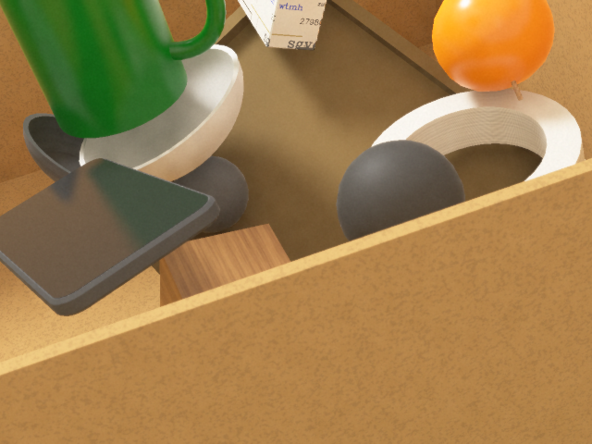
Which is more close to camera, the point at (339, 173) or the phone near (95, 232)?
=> the phone near (95, 232)
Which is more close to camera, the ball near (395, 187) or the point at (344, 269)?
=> the point at (344, 269)
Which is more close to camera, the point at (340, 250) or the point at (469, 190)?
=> the point at (340, 250)
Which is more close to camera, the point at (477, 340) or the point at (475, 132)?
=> the point at (477, 340)
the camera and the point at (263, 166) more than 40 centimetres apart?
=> yes
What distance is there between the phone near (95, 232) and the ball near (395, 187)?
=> 12.5 centimetres
